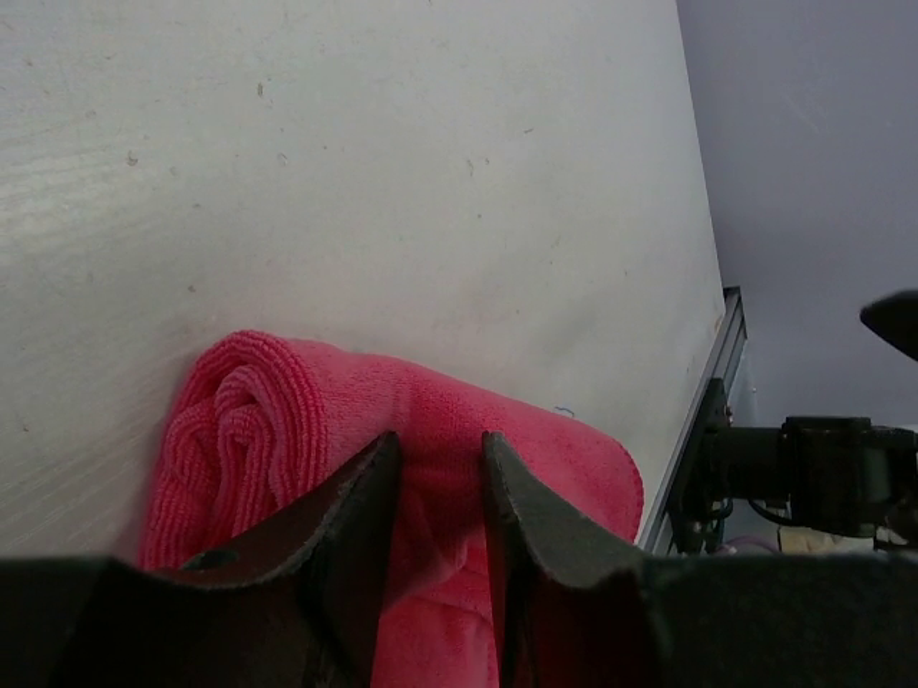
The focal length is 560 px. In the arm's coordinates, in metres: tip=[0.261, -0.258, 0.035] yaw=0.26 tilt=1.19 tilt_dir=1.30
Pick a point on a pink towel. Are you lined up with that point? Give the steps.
Pink towel: pixel (273, 412)
Where the gripper would land if lowered vertically: (433, 440)
Gap right in the picture ≈ -0.042 m
Gap up in the picture ≈ 0.008 m
Picture right, in the arm's axes = (cos(yaw), sin(yaw)) = (cos(0.26), sin(0.26)) = (0.966, 0.257)
Picture up, in the arm's axes = (-sin(yaw), cos(yaw)) = (-0.257, 0.966)
Move = gap right × picture right + gap up × picture up = -0.042 × (0.966, 0.257) + 0.008 × (-0.257, 0.966) = (-0.043, -0.003) m
New position = tip + move = (0.261, -0.258) + (-0.043, -0.003) = (0.218, -0.261) m
Distance to move = √((-0.043)² + (-0.003)²) = 0.043 m
Lined up (within 0.02 m)? 0.043 ≥ 0.02, so no
